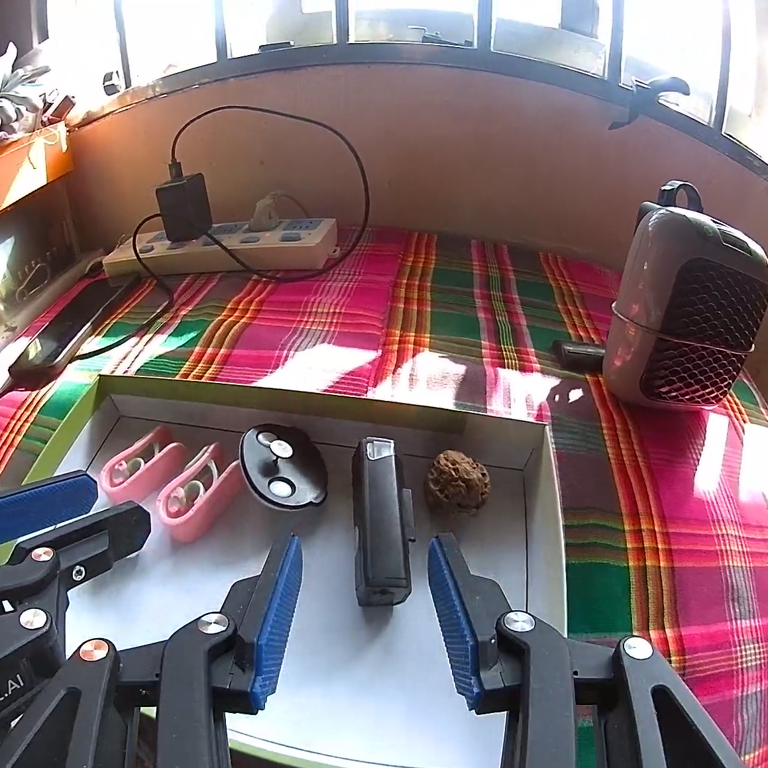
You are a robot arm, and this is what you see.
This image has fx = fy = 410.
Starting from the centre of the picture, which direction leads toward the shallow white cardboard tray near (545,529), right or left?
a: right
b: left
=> a
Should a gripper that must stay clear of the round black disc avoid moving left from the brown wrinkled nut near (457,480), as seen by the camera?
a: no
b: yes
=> b
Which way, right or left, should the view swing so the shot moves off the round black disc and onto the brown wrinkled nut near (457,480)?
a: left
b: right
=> b
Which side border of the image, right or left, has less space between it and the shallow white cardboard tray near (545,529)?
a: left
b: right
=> b
